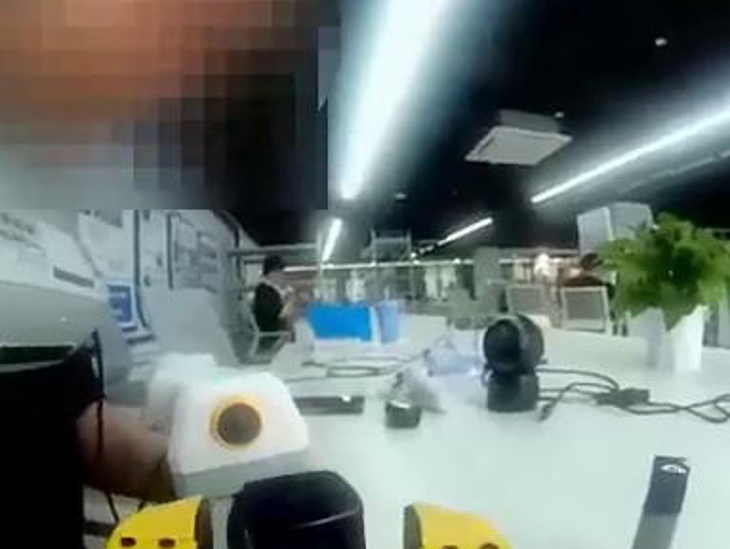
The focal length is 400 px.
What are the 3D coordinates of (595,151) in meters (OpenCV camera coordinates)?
(2.692, -1.472, 4.005)

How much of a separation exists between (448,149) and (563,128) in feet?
4.593

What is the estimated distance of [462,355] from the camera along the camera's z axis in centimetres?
81.5

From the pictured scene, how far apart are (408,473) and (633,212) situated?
198.39 inches

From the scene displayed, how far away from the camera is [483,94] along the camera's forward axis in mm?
3364

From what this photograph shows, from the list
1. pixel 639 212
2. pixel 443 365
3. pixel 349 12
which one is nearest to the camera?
pixel 443 365

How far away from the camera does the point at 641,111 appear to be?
119.55 inches

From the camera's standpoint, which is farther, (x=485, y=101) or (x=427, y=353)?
(x=485, y=101)

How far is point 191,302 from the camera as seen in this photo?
4.566 feet

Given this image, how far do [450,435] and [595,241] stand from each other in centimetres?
482.4

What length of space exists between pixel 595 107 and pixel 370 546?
163.29 inches

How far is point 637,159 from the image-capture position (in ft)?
11.926

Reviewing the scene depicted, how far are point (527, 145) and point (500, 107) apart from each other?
0.585 meters

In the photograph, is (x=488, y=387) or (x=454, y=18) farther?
(x=454, y=18)

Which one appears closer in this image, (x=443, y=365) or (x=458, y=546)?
(x=458, y=546)

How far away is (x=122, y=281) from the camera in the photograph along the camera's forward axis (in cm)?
238.9

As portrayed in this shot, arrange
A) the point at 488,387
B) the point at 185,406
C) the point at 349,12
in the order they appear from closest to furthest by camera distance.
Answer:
the point at 185,406 < the point at 488,387 < the point at 349,12

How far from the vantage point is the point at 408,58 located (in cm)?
278.9

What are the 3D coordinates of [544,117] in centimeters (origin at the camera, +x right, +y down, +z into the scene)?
(182.0, -160.4, 358.0)

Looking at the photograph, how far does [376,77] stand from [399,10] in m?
0.835

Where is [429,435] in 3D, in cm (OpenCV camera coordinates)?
(8.4, 19.8, 47.2)

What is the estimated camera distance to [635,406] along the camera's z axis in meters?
0.472

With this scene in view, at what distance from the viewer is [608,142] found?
3.753 meters
